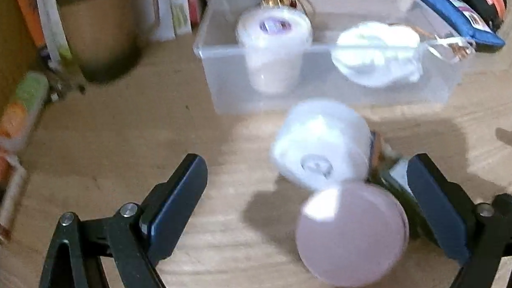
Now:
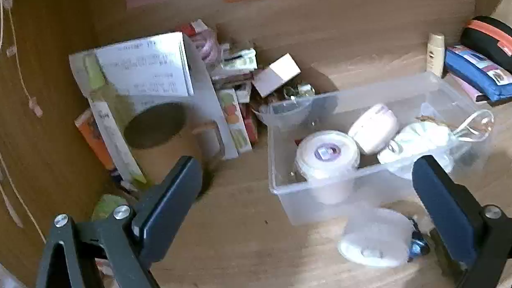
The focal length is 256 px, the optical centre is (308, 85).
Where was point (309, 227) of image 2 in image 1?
[236, 119]
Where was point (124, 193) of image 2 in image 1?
[50, 73]
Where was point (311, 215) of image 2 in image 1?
[242, 104]
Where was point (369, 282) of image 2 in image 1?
[302, 200]
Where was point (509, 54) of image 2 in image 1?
[489, 2]
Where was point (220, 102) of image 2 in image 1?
out of view
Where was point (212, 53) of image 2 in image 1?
out of view
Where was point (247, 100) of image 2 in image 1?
out of view
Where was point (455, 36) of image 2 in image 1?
out of view
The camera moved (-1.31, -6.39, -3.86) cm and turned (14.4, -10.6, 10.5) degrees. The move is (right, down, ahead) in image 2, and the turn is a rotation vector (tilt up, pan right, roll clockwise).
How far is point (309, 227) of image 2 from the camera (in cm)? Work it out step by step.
Same point in image 1: (236, 119)
Lens distortion: too large to triangulate
Depth by eye ≈ 25.1 cm
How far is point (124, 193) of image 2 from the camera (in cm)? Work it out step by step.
Same point in image 1: (50, 73)
Lens distortion: too large to triangulate
Depth by eye ≈ 28.7 cm
